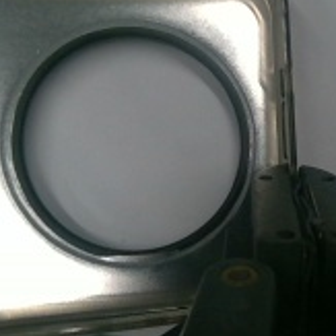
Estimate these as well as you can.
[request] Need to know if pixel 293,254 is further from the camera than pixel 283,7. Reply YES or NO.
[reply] NO
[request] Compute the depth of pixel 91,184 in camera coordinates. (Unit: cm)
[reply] 11.0 centimeters
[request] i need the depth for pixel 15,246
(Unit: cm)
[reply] 10.0 centimeters
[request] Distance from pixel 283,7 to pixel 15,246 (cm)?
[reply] 7.8 centimeters
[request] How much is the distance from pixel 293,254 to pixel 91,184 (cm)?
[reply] 5.5 centimeters
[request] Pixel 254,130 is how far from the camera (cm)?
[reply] 9.5 centimeters
